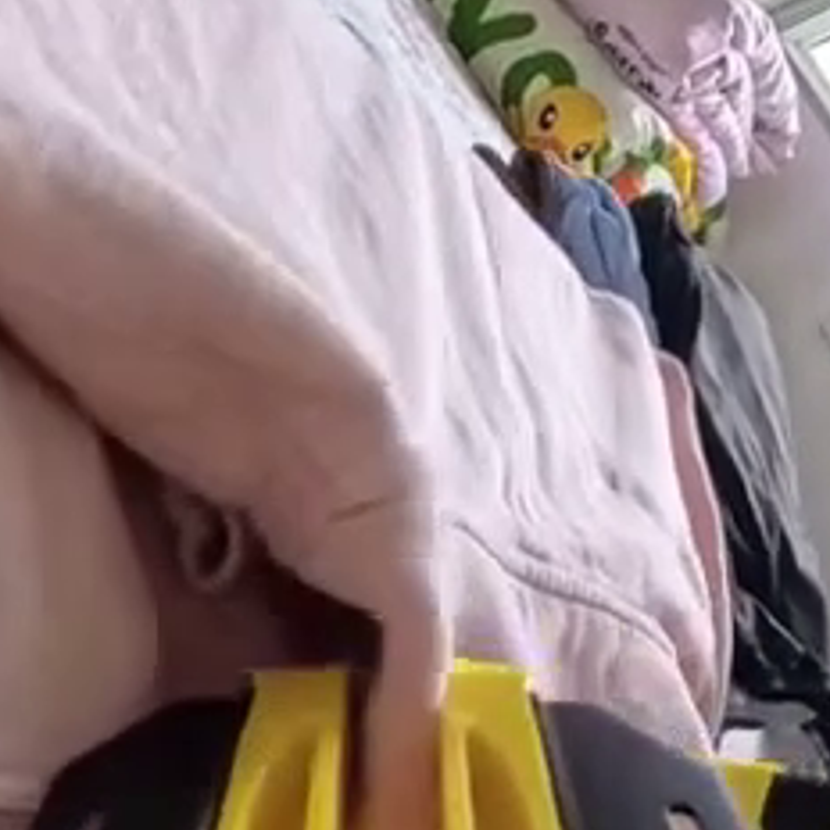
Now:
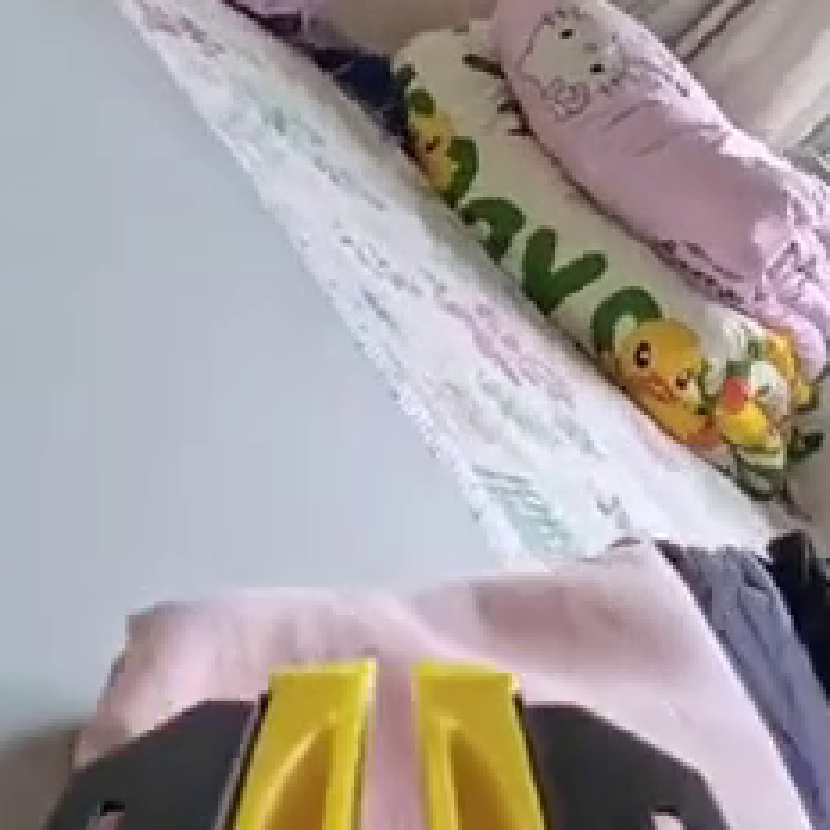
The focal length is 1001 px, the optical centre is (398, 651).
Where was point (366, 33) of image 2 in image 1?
out of view
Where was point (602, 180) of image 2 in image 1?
out of view
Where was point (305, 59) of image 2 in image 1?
out of view
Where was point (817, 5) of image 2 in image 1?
out of view
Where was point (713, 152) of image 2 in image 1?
out of view
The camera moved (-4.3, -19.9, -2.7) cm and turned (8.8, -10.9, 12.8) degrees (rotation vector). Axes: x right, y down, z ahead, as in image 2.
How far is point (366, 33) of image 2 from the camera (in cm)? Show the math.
In image 1: out of view, so can't triangulate
Depth by eye ≈ 213.4 cm
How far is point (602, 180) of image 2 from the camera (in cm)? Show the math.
In image 1: out of view, so can't triangulate
Depth by eye ≈ 159.1 cm
